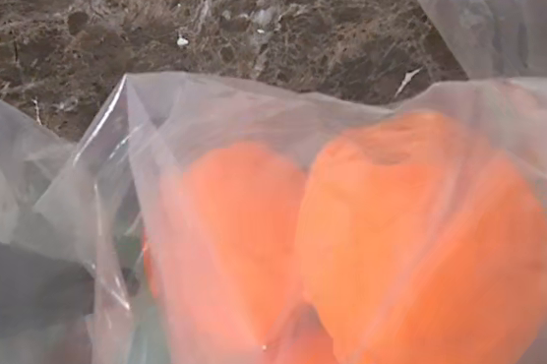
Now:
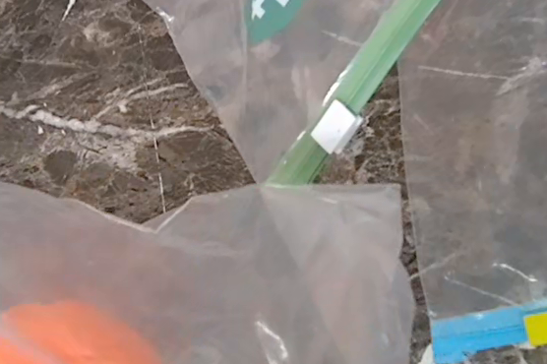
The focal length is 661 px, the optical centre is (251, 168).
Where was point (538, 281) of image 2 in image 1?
out of view
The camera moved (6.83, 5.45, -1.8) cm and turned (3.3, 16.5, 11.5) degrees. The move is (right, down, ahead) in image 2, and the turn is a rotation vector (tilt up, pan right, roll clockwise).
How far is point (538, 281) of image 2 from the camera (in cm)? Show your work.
Same point in image 1: out of view, so can't triangulate
Depth by eye: about 25.1 cm
